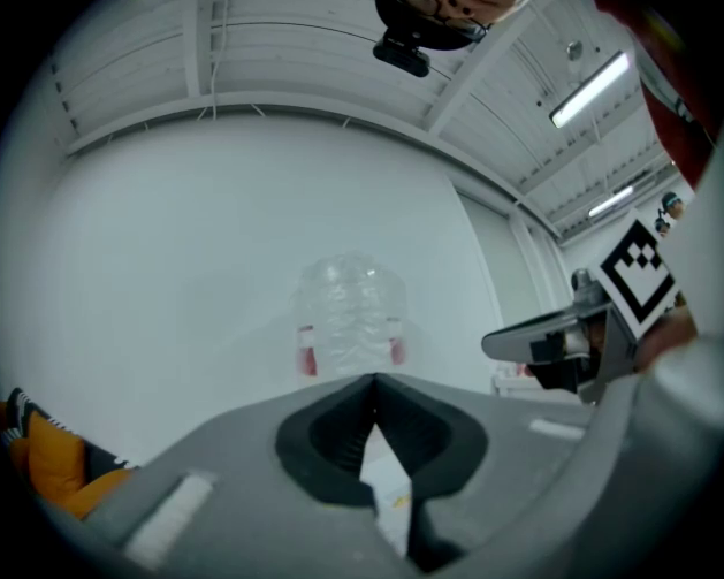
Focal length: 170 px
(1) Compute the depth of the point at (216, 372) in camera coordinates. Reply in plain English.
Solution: Depth: 32.4 cm.
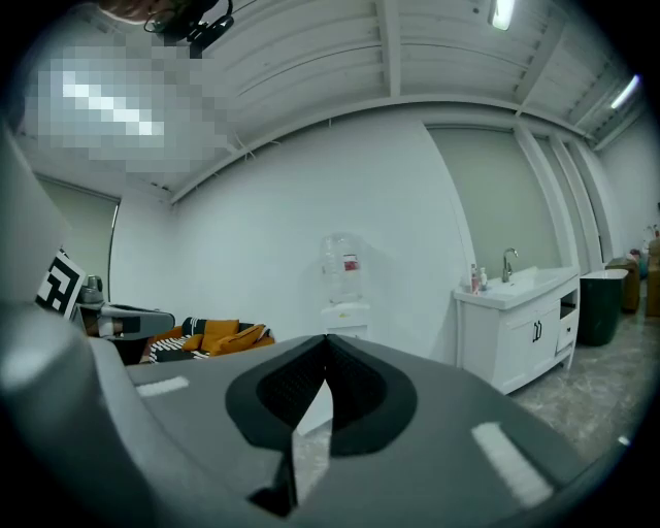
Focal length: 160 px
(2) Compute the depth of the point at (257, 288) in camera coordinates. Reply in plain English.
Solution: Depth: 135.3 cm.
